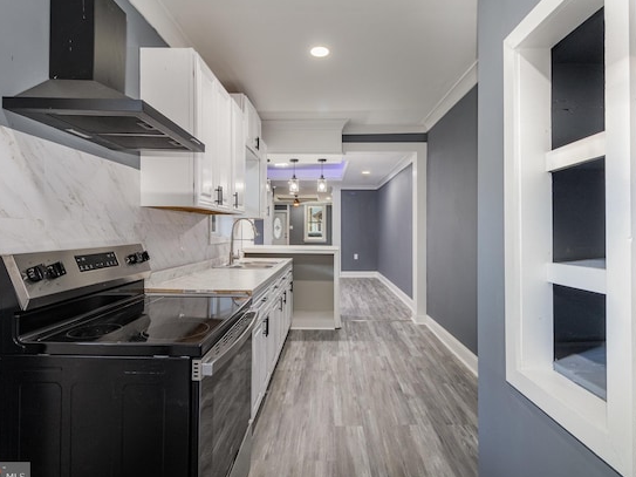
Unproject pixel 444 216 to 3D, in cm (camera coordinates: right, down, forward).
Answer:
(145, -26, 402)

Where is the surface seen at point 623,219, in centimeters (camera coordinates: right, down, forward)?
(70, -4, 80)

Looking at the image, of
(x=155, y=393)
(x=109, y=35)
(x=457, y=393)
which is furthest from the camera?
(x=457, y=393)

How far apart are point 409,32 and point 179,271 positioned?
2344 millimetres

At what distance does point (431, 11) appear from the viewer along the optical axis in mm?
2228

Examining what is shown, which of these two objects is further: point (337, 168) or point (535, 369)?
point (337, 168)

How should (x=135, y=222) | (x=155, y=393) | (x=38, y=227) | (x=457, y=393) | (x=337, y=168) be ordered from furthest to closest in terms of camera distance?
(x=337, y=168) > (x=457, y=393) > (x=135, y=222) > (x=38, y=227) > (x=155, y=393)

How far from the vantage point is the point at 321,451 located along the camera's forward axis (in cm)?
201

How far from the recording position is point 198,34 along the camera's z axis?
2.55 metres

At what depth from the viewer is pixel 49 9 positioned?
1393 millimetres

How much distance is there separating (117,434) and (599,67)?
206 cm

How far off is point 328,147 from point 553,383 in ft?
12.1

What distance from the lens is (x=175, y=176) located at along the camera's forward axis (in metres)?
2.04

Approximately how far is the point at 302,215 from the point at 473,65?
8.32 m

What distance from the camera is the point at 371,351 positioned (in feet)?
12.1

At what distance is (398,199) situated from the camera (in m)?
6.87

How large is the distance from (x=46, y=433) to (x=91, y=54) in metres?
1.40

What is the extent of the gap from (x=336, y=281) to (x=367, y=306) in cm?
165

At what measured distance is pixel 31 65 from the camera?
1329 mm

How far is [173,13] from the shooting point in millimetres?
2297

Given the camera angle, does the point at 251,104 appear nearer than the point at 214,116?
No

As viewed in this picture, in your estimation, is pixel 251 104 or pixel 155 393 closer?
pixel 155 393

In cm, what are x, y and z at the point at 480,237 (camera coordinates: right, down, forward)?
(74, -1, 158)
